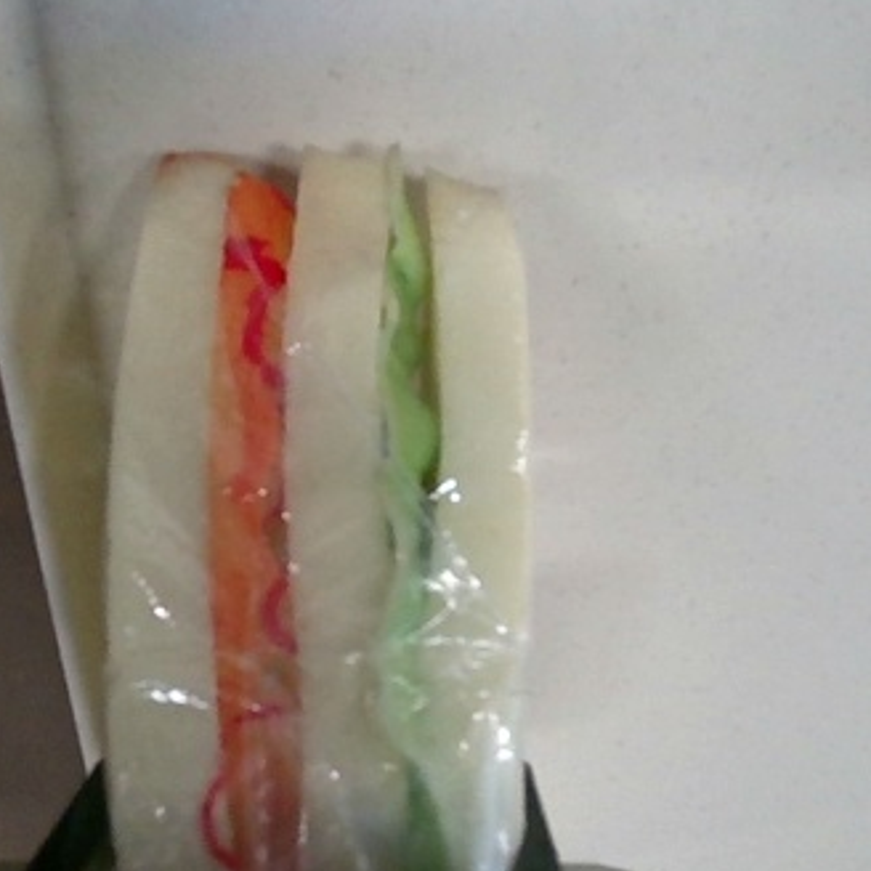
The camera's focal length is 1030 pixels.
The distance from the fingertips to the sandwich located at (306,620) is 0.067 m.
